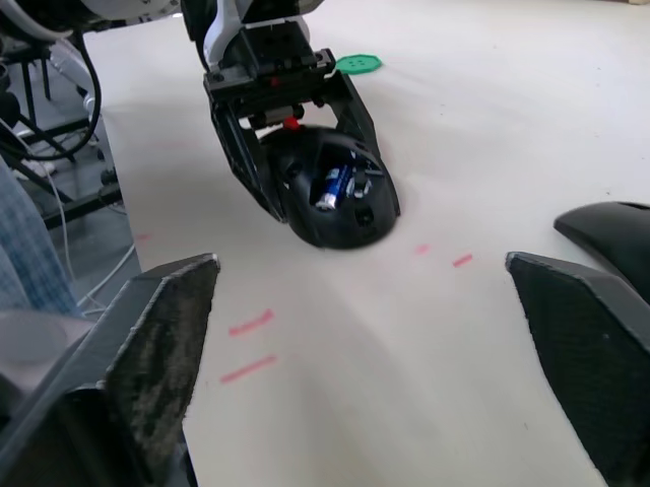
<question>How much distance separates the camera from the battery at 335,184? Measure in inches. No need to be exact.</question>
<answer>8 in</answer>
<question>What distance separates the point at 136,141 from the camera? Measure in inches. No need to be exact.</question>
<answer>13 in</answer>
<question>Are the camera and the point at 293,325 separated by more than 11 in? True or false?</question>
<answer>false</answer>
